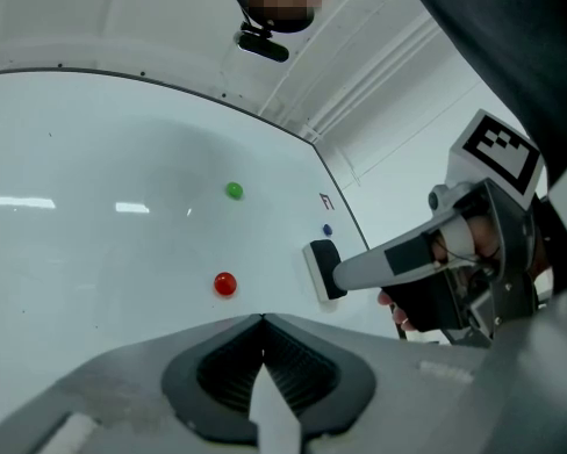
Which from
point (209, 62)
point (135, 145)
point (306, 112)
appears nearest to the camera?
point (135, 145)

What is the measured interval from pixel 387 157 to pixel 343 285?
236.0cm

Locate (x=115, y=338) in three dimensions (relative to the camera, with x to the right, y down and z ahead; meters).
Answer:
(-0.152, 0.109, 0.102)

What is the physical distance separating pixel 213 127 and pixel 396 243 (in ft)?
1.347

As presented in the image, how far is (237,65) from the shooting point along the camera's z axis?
1673 mm

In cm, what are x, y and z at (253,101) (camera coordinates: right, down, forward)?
(-38.0, -184.4, 219.4)

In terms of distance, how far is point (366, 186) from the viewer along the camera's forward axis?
211.3 centimetres

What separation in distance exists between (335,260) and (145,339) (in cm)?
31.5

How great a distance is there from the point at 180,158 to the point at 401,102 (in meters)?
2.648

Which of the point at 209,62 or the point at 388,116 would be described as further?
the point at 388,116

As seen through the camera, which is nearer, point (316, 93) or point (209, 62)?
point (209, 62)

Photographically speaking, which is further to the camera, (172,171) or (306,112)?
(306,112)

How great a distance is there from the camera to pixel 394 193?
1.879m

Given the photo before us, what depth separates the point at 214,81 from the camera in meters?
1.747

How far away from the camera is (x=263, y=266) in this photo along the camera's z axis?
10.38 inches

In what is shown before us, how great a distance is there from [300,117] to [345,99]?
840 mm

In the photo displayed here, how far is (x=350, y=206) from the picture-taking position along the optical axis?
2.255 m

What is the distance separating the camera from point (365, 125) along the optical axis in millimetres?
2095

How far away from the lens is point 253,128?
46.6 centimetres

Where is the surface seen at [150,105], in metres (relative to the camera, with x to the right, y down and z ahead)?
(-0.266, -0.257, 0.251)

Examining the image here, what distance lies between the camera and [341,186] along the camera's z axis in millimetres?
2360

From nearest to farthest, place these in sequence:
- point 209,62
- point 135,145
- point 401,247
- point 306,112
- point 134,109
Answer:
point 401,247
point 135,145
point 134,109
point 209,62
point 306,112

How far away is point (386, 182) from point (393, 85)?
133.4 cm
